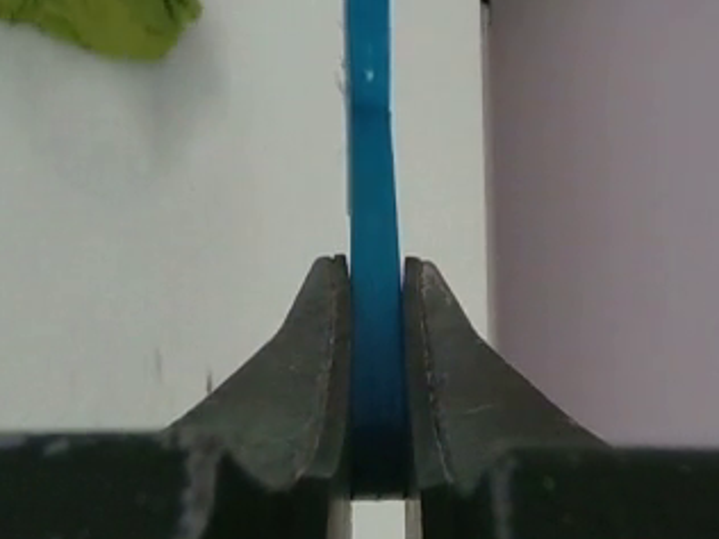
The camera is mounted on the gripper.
### How far is it from point x=667, y=421 over to point x=337, y=355? In cm, please.
37.0 cm.

### in the picture how much farther away point x=579, y=385 is than point x=383, y=321
In cm, please.
34.8 cm.

### Say the depth of point x=667, y=421. In cm, please.
43.3 cm.

### In three-dimensional space, how far apart are point x=579, y=385 and point x=51, y=524? In cm, please.
44.7 cm.

### Compare the depth of point x=337, y=355 and point x=51, y=524. Which is farther?
Point x=337, y=355.

### what depth is point x=676, y=96 at
In cm, please.
42.6 cm.

### How far back from the lens is point x=285, y=360? In cm, please.
10.1 cm.

